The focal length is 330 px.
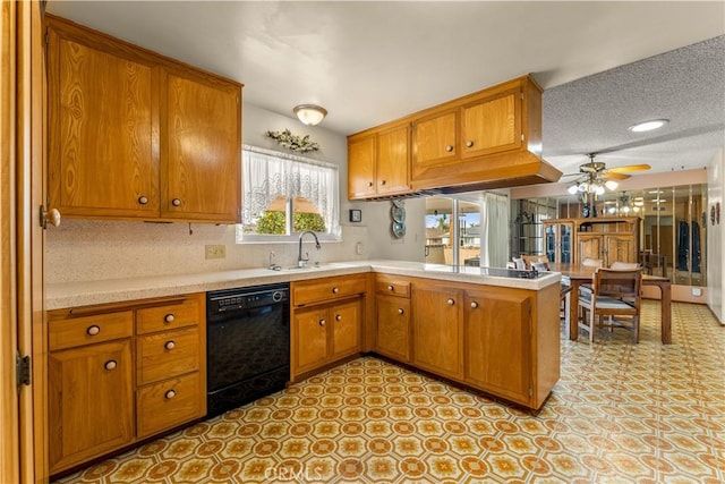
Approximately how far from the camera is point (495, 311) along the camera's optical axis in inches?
91.4

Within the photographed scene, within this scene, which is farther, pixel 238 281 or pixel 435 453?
pixel 238 281

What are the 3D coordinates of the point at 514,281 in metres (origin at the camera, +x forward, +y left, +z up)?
(2.22, -1.02, -0.27)

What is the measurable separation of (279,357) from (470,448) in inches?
55.7

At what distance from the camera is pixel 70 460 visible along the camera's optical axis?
162cm

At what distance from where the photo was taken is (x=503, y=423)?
2.13 m

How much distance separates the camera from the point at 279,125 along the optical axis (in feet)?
10.2

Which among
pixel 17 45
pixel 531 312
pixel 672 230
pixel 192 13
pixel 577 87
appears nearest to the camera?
pixel 17 45

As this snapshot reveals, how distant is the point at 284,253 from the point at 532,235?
6.45m

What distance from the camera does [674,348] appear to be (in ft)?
11.6

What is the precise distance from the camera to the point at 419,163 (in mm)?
3053

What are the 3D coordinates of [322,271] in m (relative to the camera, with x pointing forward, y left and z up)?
(2.74, 0.33, -0.24)

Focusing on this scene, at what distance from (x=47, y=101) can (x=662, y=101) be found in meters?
4.47

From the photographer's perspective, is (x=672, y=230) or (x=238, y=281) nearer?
(x=238, y=281)

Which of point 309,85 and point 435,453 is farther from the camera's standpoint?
point 309,85

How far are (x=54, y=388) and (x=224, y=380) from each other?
33.6 inches

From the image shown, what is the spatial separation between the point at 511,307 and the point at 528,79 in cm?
163

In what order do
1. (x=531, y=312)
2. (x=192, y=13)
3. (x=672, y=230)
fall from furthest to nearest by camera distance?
(x=672, y=230), (x=531, y=312), (x=192, y=13)

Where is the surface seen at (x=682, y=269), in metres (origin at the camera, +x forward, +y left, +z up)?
(6.04, -5.84, -0.50)

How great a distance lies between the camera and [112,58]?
76.2 inches

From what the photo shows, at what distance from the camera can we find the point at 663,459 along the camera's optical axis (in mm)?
1771

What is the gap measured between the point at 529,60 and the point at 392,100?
1.05m

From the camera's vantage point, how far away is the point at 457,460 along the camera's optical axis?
5.83 ft
